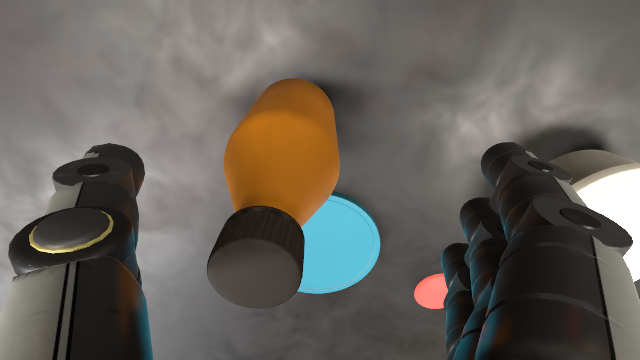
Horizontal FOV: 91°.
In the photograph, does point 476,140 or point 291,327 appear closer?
point 476,140

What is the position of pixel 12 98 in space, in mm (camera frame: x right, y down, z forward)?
(-252, -67, 257)

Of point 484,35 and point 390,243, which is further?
point 390,243

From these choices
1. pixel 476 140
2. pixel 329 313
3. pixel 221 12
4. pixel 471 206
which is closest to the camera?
pixel 471 206

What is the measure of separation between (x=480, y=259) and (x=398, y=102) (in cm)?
16.4

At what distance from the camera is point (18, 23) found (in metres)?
0.23

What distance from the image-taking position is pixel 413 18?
22.8 centimetres

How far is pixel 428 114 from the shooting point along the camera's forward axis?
0.858ft

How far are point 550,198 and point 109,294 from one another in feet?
0.40

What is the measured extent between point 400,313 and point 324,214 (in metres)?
0.17

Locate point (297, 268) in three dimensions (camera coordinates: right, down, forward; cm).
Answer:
(-0.7, 2.9, 10.3)

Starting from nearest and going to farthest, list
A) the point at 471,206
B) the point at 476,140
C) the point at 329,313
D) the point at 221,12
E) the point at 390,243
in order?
1. the point at 471,206
2. the point at 221,12
3. the point at 476,140
4. the point at 390,243
5. the point at 329,313

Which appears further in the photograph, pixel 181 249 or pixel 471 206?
pixel 181 249

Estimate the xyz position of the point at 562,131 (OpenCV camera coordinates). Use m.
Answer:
(0.207, -0.041, 0.268)

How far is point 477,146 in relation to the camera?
0.28 metres

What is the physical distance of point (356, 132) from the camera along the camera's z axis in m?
0.27

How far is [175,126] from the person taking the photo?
268 millimetres

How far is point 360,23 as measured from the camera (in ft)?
0.75

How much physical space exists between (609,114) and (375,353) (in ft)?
1.19

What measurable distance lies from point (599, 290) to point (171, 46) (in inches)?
10.72

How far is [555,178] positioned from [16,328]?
6.11 inches

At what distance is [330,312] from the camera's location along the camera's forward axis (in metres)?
0.38

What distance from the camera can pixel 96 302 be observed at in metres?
0.07
